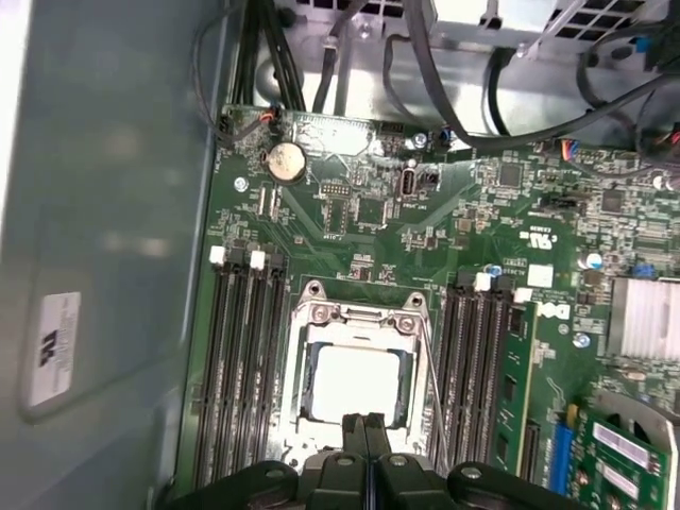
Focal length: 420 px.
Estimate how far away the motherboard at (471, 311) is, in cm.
22.6
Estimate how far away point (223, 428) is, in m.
0.23
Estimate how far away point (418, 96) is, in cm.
24.7
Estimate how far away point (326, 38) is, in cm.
24.5
